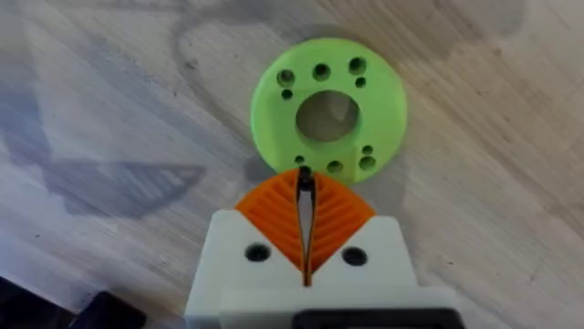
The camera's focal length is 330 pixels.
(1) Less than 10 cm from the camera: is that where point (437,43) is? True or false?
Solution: False
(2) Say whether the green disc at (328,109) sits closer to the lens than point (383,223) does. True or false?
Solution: False
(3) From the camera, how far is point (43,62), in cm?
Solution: 20 cm
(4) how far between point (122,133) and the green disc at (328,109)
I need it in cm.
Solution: 13 cm
